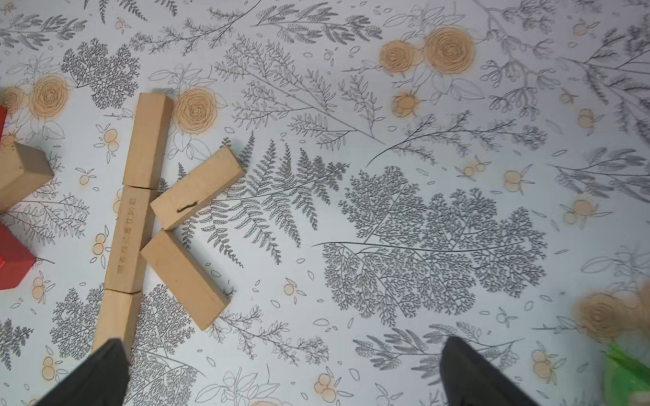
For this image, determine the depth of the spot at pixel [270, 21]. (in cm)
27.1 cm
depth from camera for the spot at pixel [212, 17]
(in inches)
10.7 in
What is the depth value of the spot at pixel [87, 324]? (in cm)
24.6 cm
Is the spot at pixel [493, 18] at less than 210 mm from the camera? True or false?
false
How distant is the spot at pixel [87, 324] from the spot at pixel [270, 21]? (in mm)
285 mm
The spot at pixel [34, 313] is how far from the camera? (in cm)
24.5 cm
